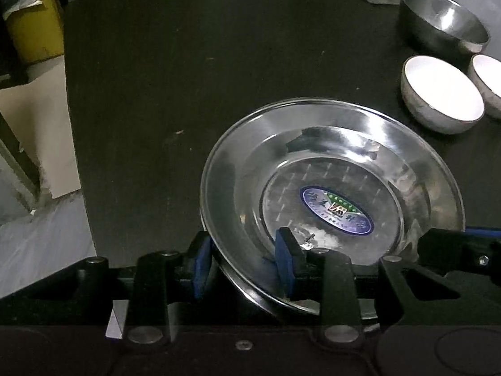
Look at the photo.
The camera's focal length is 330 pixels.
Next: overall length of the oval blue sticker at (x=336, y=209). In m, please. Approximately 0.051 meters.
Tell me the distance from the camera to the oval blue sticker at (x=336, y=209). In m, please. Approximately 0.196 meters.
